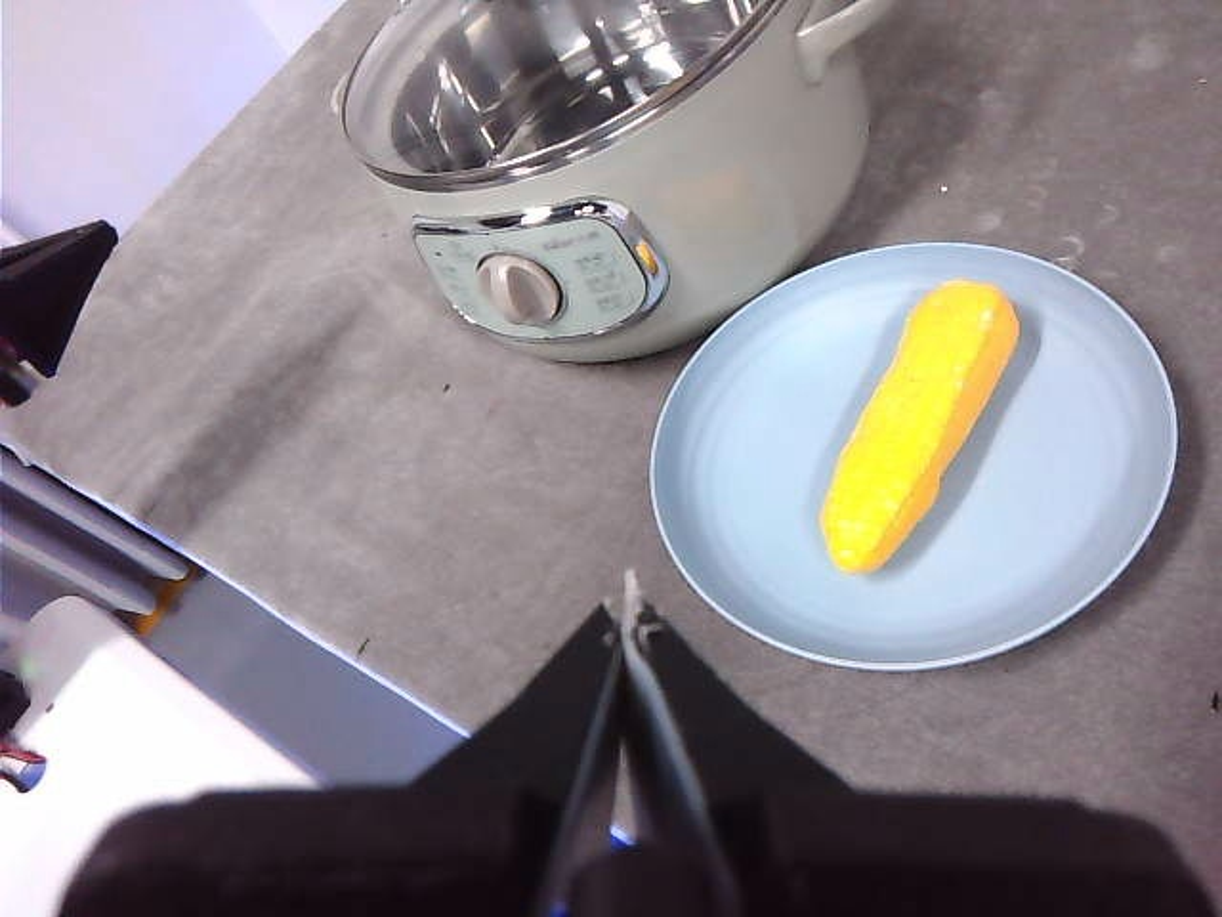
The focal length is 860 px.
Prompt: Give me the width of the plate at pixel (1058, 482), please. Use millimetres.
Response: It measures about 196mm.

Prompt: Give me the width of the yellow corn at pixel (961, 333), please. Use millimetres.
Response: It measures about 38mm.

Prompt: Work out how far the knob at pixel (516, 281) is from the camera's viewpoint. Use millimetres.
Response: 380mm, roughly.

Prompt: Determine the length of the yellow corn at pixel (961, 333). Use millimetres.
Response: close to 129mm

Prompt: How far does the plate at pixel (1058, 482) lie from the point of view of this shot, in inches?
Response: It's roughly 12.9in from the lens.

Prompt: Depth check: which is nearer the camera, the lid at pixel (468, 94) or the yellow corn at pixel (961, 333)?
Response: The yellow corn, by the look of it.

